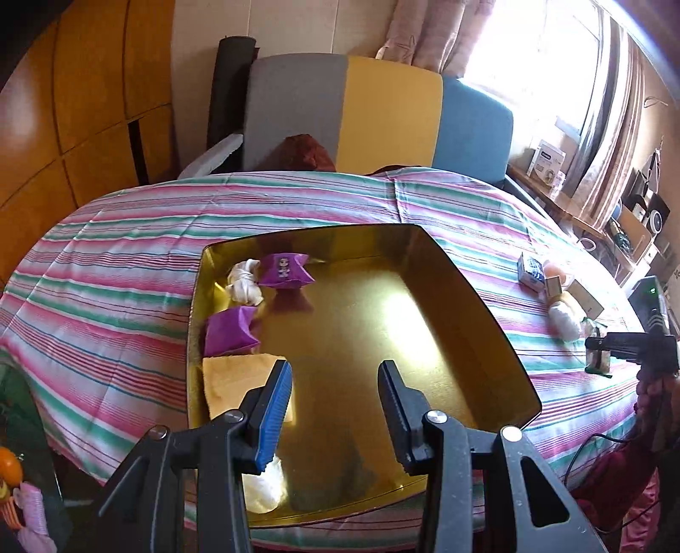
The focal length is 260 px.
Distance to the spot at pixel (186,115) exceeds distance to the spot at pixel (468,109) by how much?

19.9 cm.

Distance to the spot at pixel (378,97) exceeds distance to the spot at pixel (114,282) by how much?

46.9 cm.

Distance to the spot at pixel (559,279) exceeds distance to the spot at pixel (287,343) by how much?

5.5 cm.

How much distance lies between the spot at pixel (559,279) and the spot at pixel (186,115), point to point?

159.1 cm.

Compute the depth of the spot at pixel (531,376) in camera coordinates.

24.5 cm.

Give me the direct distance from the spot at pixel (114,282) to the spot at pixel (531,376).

58.0 cm.

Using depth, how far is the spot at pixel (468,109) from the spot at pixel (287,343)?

111.2 cm.

